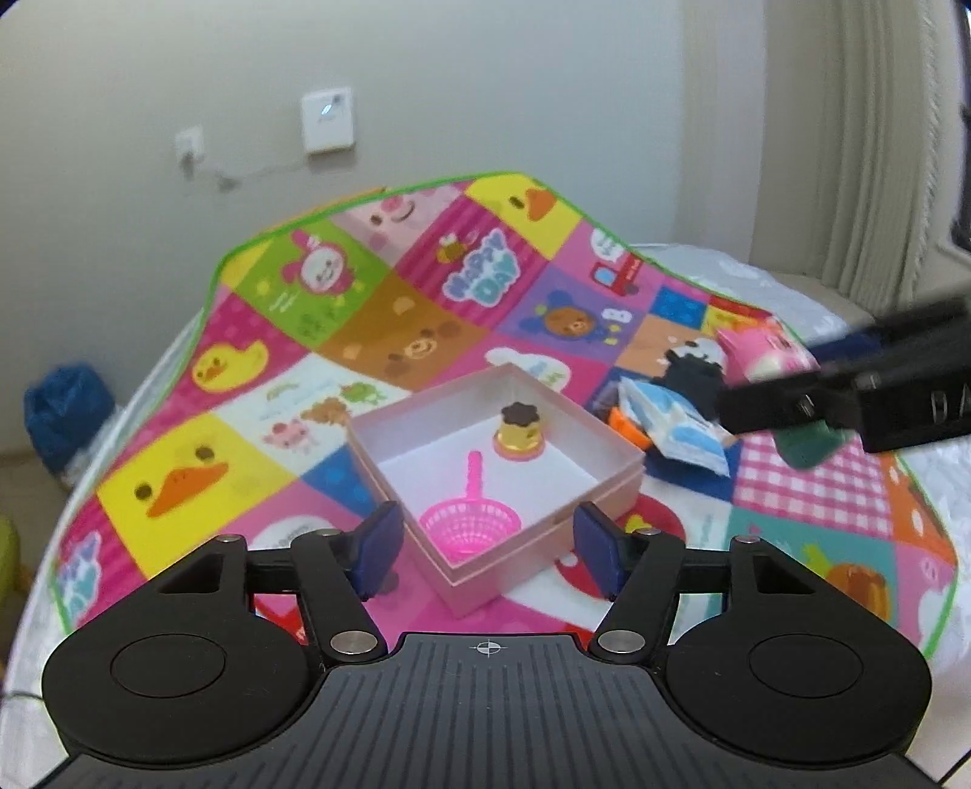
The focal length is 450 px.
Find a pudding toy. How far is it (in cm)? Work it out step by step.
Pixel: (521, 433)
Edges: (518, 402), (518, 460)
Apparent span = 460 - 402 = 58 px
Physical span ~ 6.0 cm
Distance = focal length * physical span / apparent span = 450 * 6.0 / 58 = 46.6 cm
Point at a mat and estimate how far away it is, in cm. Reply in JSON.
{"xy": [182, 462], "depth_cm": 42.0}
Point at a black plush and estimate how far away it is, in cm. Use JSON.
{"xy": [692, 380], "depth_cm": 48.6}
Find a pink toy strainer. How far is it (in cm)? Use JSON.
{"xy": [471, 525], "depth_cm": 36.6}
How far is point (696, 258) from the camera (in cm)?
111.0
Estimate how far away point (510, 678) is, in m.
0.052
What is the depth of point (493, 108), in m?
1.036
